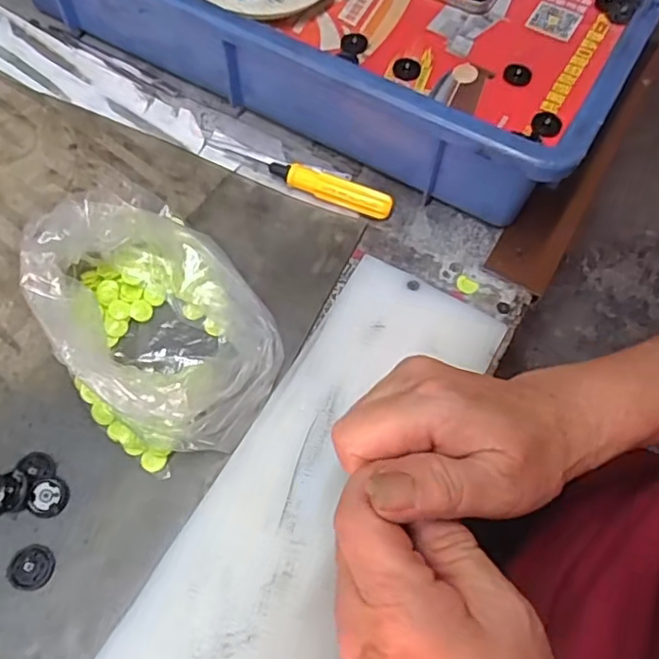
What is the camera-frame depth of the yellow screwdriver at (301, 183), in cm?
39.3
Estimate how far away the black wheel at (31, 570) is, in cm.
28.5
